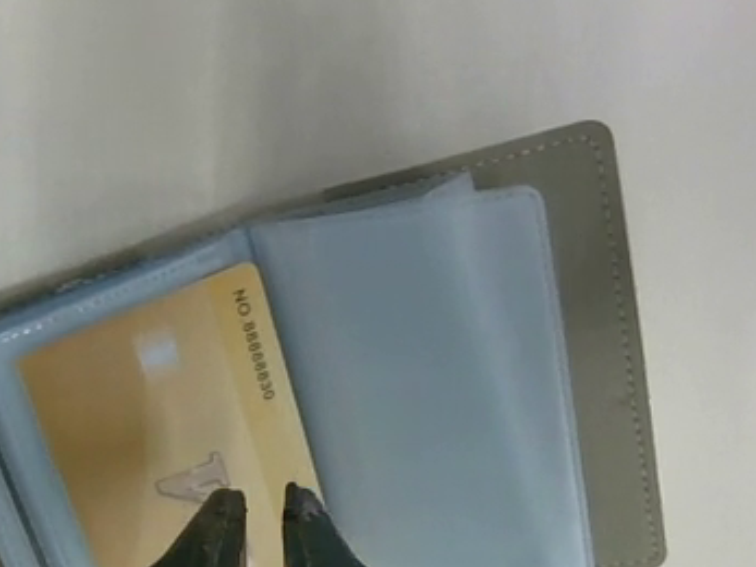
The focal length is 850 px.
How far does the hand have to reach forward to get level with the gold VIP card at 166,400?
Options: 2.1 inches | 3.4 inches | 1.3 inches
1.3 inches

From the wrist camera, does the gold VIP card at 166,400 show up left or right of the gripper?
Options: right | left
left

